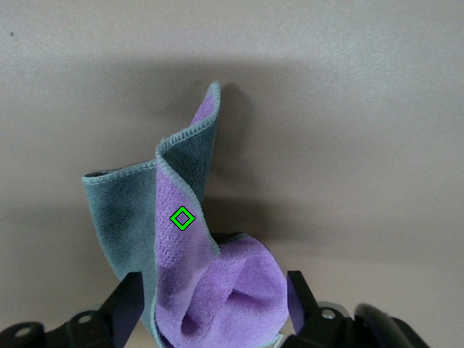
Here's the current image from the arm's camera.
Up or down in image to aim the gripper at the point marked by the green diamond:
up
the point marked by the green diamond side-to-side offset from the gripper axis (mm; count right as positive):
-15
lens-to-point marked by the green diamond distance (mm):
141
